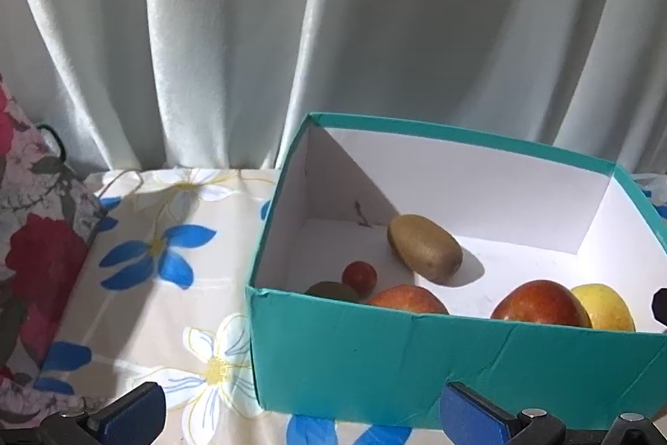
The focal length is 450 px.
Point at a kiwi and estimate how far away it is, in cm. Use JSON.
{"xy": [428, 250], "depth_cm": 34.3}
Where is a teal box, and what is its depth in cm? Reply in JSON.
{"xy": [526, 209], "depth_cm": 37.3}
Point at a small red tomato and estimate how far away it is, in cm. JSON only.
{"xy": [358, 275], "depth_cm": 34.3}
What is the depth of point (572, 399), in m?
0.227
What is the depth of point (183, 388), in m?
0.289
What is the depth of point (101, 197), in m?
0.451
